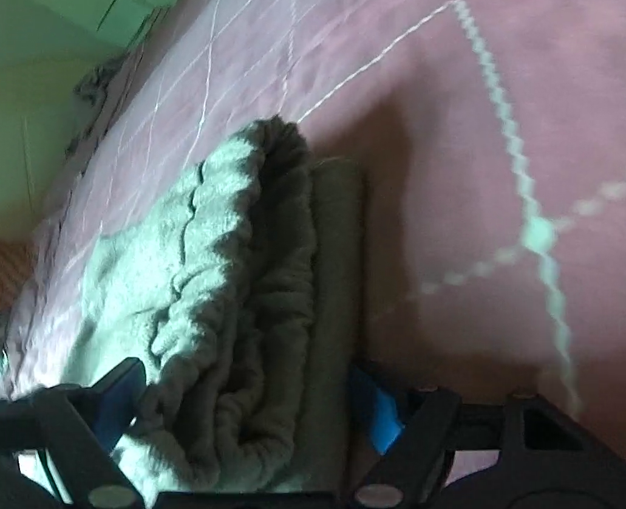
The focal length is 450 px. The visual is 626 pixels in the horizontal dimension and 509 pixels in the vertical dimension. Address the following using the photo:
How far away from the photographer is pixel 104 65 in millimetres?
1285

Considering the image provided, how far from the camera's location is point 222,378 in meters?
0.124

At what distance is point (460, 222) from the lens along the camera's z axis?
0.136 metres

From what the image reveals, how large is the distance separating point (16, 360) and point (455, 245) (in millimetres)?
922

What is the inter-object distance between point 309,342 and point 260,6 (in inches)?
15.68

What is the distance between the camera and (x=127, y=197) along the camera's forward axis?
0.502 meters

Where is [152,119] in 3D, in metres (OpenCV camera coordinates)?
(-0.217, -0.187, 0.573)

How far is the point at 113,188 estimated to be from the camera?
23.12 inches

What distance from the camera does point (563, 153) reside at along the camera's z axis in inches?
4.37

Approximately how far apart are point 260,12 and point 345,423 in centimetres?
40.6

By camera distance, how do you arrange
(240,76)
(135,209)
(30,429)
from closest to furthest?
(30,429)
(240,76)
(135,209)

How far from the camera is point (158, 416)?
0.110 metres

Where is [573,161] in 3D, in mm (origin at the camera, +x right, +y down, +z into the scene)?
(72, -25, 107)

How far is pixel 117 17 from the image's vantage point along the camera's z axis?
65.24 inches

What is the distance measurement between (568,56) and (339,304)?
111mm

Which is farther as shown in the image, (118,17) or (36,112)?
(118,17)

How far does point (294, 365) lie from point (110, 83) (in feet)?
4.551

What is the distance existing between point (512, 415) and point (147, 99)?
28.63 inches

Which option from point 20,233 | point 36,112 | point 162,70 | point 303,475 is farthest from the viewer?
point 36,112

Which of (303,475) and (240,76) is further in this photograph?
(240,76)

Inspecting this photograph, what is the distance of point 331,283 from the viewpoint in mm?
146

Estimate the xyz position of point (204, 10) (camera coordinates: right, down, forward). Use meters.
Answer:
(-0.166, -0.405, 0.651)
